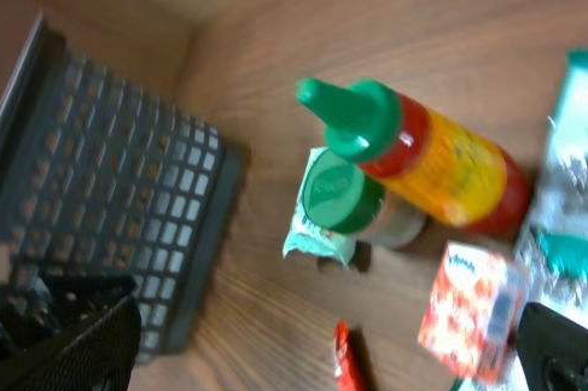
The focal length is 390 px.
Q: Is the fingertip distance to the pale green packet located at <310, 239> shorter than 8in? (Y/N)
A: N
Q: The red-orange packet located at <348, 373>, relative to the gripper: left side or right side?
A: right
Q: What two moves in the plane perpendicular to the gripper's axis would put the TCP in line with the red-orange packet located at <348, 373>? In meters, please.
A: right by 0.014, then down by 0.204
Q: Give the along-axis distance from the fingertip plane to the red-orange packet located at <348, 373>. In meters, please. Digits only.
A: 0.150
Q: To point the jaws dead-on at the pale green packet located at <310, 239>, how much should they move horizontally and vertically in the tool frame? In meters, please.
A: left by 0.019, then down by 0.131
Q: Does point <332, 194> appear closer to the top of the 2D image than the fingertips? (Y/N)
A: Y
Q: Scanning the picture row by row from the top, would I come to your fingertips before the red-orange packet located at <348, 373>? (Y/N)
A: Y
